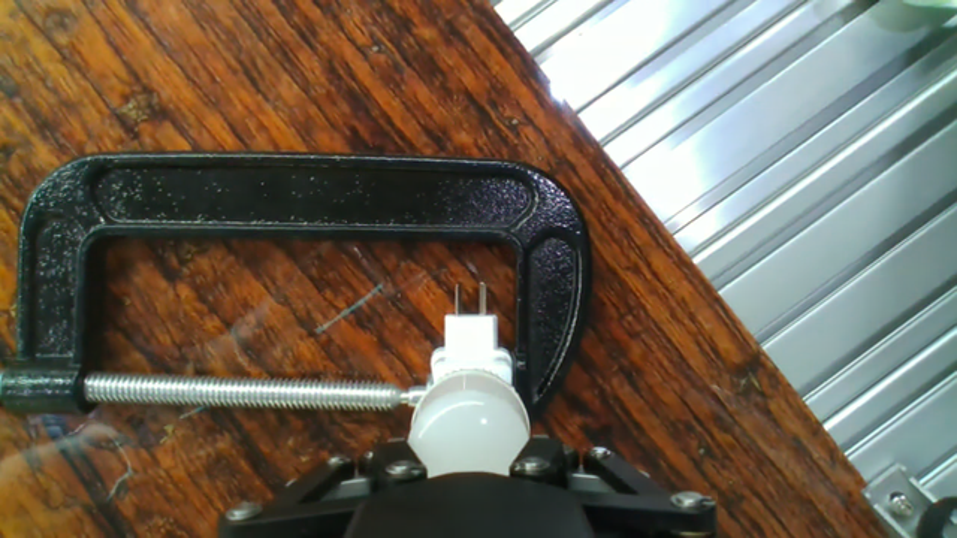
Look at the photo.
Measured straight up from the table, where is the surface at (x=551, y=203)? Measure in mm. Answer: 18 mm.
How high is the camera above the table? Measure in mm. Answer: 370 mm.
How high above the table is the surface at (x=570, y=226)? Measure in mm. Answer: 18 mm.
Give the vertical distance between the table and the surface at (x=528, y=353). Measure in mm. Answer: 18 mm.
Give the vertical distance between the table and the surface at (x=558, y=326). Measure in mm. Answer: 17 mm.
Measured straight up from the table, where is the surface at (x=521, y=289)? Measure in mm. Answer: 17 mm.
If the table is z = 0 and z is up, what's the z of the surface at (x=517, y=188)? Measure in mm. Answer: 16 mm.
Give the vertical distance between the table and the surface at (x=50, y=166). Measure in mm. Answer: 0 mm.
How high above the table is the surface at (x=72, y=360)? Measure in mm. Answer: 21 mm.
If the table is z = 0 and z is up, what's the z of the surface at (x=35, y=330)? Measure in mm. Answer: 17 mm.
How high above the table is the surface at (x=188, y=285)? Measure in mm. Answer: 0 mm.
